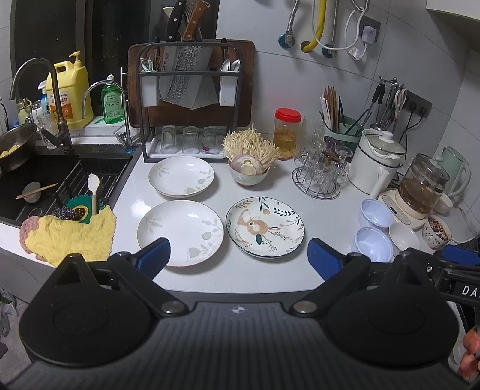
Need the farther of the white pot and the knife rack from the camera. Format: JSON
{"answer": "white pot"}

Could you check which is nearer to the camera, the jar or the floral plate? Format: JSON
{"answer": "floral plate"}

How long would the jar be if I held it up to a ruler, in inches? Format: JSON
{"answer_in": 7}

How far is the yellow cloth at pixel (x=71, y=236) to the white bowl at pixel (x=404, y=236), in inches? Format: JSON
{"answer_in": 35}

